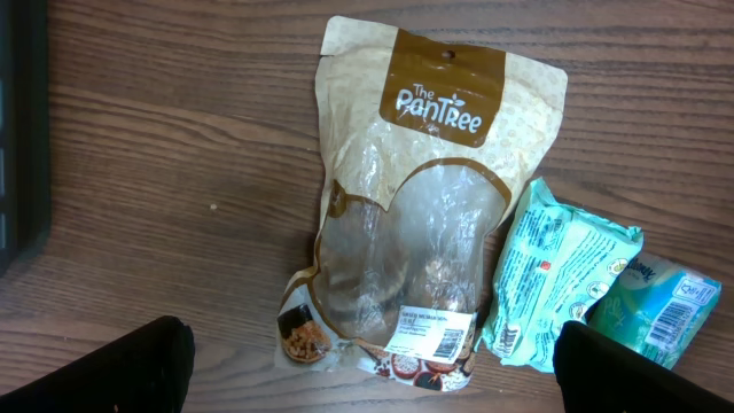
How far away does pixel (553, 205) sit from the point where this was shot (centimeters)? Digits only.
22.5
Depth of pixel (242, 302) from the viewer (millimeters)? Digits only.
264
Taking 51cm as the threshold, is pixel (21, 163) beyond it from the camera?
no
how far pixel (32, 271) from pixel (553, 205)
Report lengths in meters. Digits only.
0.353
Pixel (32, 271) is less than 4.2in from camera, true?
no
